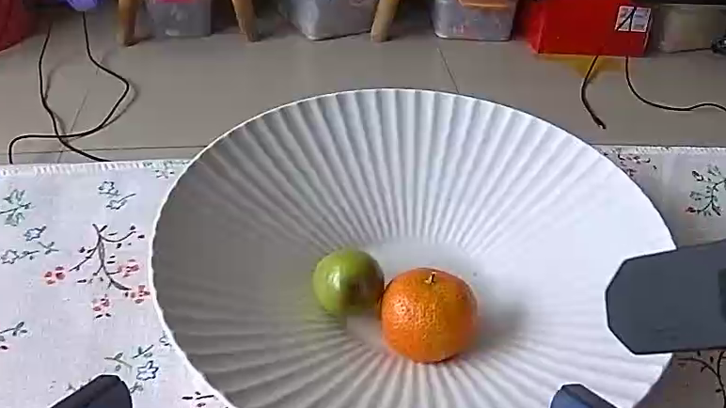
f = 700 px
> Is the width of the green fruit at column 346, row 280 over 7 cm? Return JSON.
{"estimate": false}
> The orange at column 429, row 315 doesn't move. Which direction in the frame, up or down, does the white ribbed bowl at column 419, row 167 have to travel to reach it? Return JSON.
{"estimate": "down"}
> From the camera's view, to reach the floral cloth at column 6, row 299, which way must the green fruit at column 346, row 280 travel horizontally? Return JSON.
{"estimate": "left"}
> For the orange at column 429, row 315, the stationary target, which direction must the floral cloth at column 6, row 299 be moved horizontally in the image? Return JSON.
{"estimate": "right"}
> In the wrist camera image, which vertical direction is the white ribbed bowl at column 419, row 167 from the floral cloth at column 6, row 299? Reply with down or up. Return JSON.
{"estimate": "up"}
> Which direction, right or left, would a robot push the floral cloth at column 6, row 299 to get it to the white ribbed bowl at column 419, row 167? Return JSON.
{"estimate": "right"}
